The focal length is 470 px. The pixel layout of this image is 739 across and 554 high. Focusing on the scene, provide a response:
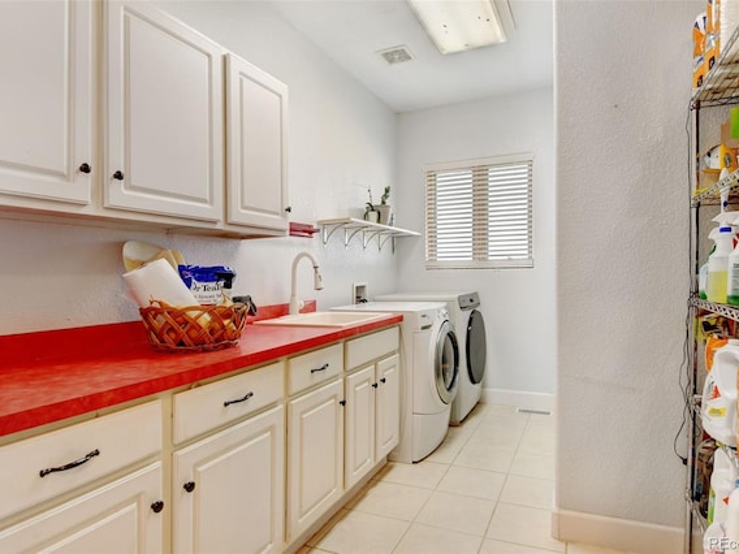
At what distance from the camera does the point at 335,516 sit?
2.15 meters

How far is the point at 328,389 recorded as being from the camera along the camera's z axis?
1981mm

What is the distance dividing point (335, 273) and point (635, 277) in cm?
191

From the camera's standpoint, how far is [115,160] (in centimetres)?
145

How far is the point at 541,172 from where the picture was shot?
376cm

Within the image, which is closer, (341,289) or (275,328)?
(275,328)

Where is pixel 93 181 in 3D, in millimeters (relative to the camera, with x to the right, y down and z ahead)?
(-820, -284, 1407)

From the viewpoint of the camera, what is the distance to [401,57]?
3.18m

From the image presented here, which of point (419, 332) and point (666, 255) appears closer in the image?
point (666, 255)

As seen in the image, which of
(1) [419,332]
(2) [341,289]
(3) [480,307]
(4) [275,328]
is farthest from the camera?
(3) [480,307]

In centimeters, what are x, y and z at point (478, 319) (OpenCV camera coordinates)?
(86, 33, 371)

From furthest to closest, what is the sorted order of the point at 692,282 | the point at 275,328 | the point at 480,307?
the point at 480,307
the point at 275,328
the point at 692,282

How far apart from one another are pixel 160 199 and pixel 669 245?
6.25 feet

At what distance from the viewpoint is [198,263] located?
214cm

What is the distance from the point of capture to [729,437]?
1.24 meters

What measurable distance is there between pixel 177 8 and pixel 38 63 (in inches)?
38.5

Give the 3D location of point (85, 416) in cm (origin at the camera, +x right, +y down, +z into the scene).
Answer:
(-63, 31, 105)

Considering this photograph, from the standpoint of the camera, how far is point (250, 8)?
2.46 meters

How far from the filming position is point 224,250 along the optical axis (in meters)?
2.29

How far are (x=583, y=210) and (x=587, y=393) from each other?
76cm

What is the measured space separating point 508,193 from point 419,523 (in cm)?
270

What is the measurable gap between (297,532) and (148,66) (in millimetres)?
1727

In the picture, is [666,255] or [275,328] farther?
[275,328]
